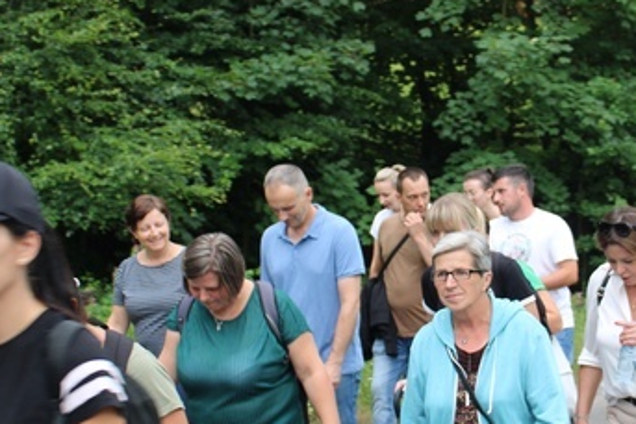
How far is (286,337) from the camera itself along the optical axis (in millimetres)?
5109

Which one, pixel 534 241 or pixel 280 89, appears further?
pixel 280 89

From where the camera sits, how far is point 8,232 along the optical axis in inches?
105

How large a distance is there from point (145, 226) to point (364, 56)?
11.2 m

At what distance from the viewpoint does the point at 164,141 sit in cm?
1570

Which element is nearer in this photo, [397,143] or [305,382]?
[305,382]

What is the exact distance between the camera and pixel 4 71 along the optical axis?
15.4 m

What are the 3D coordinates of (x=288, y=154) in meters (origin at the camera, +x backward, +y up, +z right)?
(-17.13, 0.71, -0.36)

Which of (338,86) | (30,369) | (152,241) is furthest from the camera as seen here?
(338,86)

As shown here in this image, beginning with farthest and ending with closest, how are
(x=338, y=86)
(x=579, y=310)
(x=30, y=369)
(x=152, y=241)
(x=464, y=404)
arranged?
(x=338, y=86), (x=579, y=310), (x=152, y=241), (x=464, y=404), (x=30, y=369)

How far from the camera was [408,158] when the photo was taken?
20.1m

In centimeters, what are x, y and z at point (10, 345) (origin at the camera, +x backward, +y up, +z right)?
(-263, -25, -57)

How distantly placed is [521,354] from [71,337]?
6.64ft

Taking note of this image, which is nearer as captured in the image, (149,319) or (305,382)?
(305,382)

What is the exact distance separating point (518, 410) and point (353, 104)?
14216 millimetres

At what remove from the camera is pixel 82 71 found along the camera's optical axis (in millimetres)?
15660

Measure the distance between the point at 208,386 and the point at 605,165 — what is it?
1450 centimetres

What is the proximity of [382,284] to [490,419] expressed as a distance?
3.36m

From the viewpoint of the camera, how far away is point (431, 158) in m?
19.9

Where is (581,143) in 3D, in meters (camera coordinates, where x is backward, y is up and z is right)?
(-18.28, 0.92, 3.53)

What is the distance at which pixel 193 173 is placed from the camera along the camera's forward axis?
1556cm

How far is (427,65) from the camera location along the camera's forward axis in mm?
20107

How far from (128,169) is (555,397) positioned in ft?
36.5
